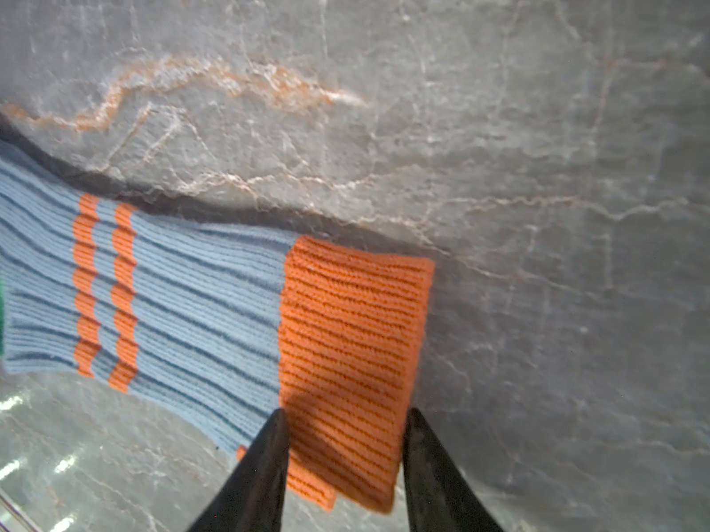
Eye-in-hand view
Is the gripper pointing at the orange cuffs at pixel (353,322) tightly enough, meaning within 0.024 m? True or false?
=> false
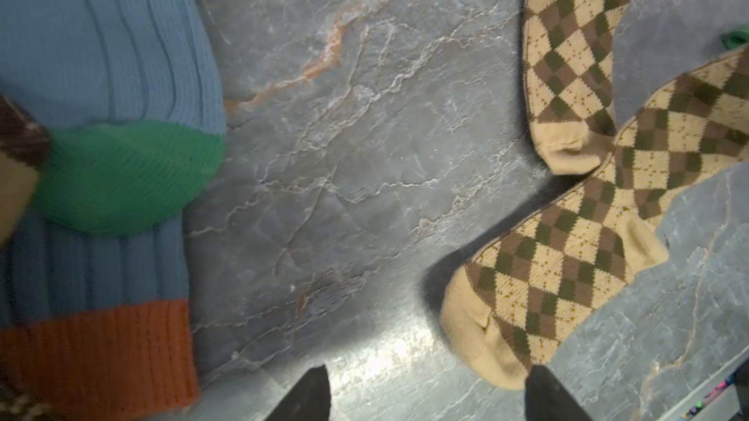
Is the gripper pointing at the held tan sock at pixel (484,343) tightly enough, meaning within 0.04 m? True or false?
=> false
